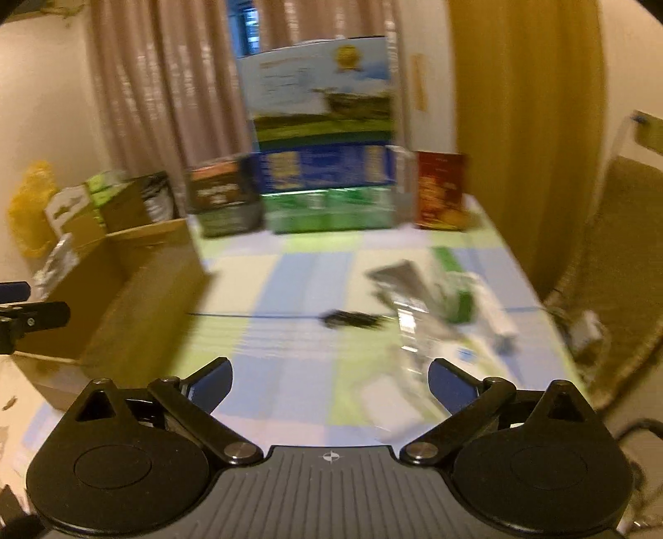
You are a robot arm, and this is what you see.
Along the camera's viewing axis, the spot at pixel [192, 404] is 7 cm out.
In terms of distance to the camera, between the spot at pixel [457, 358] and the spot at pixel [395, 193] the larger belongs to the spot at pixel [395, 193].
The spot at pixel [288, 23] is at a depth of 108 cm.
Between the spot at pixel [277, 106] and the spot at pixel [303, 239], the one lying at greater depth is the spot at pixel [303, 239].
